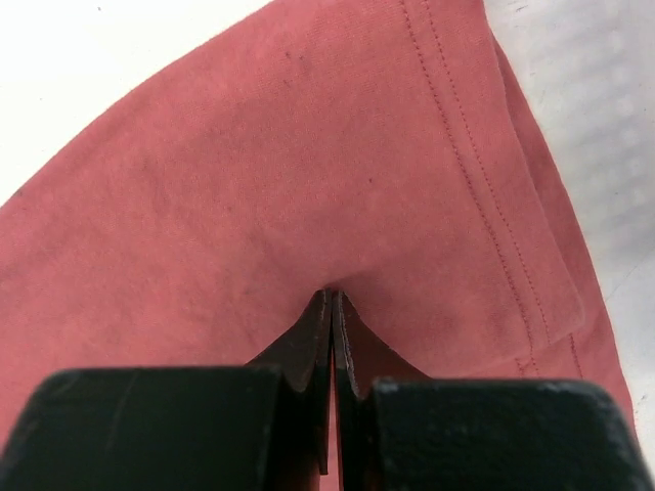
- nearer of pixel (229, 85) and pixel (174, 316): pixel (229, 85)
- pixel (390, 269) z distance from camera: 0.144 meters
- distance pixel (52, 222) to pixel (174, 316): 0.053 meters
- pixel (229, 85) ↔ pixel (148, 261) distance: 0.068 meters
- pixel (12, 373) range from camera: 0.156 meters
